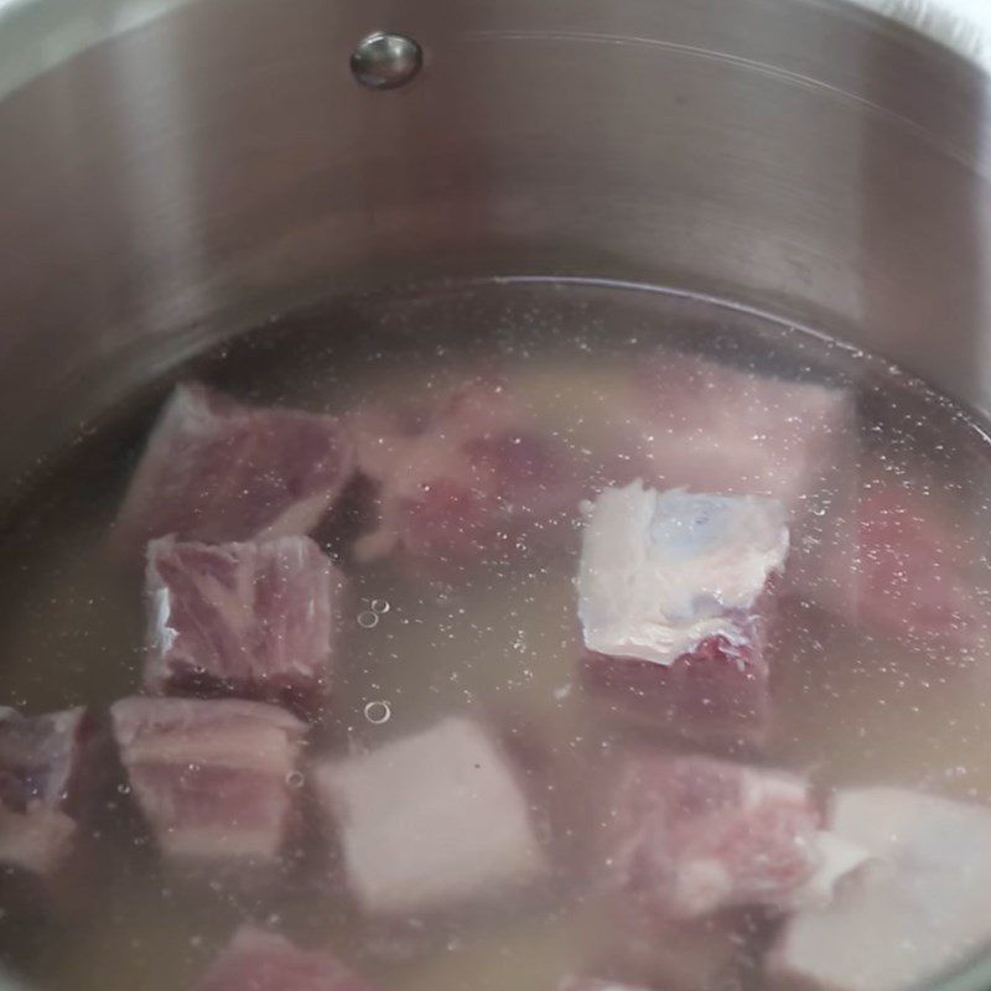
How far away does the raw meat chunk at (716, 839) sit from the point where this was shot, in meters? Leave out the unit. 0.375
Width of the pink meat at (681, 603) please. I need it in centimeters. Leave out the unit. 3.4
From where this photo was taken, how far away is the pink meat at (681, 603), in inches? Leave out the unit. 15.6
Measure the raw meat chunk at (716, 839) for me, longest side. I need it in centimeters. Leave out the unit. 4.1
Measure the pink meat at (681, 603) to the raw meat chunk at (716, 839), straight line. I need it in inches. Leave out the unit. 1.7
